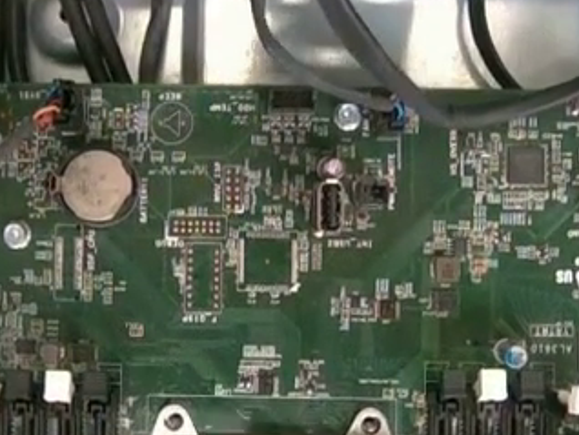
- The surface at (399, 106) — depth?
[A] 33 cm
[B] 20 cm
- B
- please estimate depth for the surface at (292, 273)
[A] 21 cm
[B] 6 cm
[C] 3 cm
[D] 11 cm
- A
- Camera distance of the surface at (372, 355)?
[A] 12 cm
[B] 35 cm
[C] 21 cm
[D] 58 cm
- C
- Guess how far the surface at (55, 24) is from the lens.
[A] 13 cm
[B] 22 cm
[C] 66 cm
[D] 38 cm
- B
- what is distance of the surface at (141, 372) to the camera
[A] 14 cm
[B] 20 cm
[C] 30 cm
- B
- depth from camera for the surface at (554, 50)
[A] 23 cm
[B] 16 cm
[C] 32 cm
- A
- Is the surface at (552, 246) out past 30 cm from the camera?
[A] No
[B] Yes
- A
